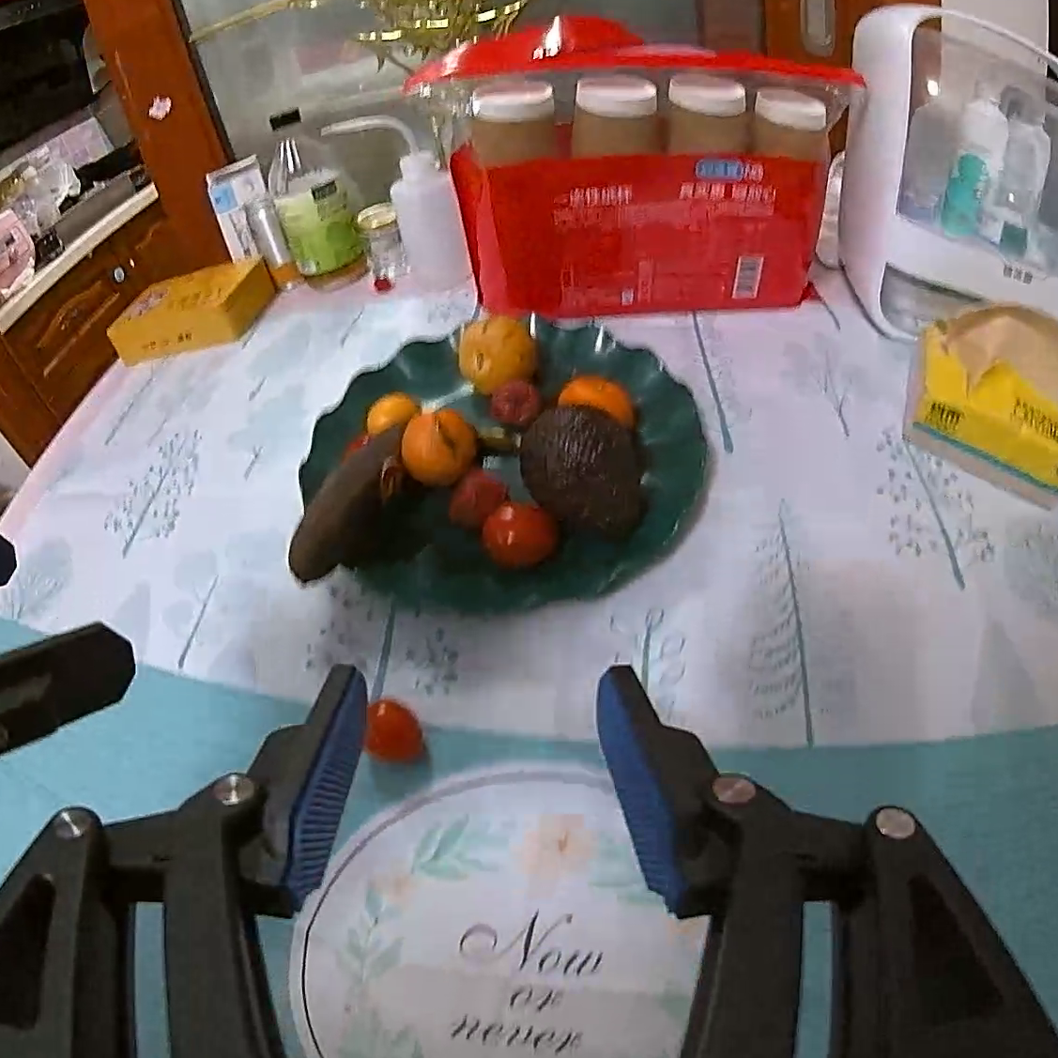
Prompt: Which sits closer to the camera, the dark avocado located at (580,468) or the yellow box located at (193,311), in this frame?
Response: dark avocado

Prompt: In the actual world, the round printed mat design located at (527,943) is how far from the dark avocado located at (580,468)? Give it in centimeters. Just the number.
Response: 21

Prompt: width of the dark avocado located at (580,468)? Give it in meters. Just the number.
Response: 0.06

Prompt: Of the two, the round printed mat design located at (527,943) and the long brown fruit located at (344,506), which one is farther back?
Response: long brown fruit

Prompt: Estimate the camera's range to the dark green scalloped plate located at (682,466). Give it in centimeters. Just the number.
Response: 30

